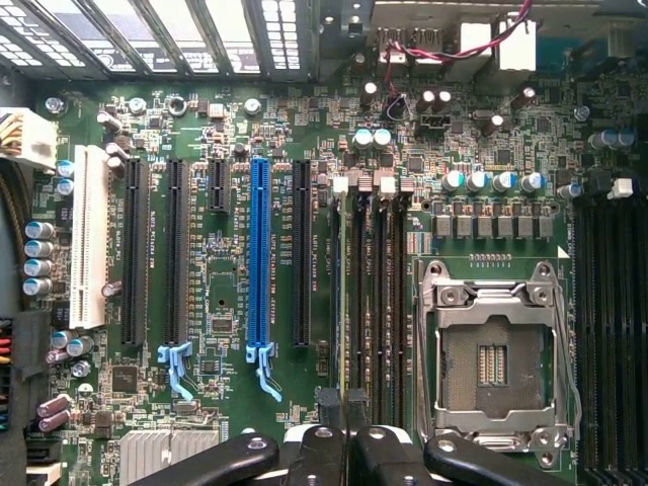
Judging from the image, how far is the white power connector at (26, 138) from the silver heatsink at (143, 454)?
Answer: 15.7 cm
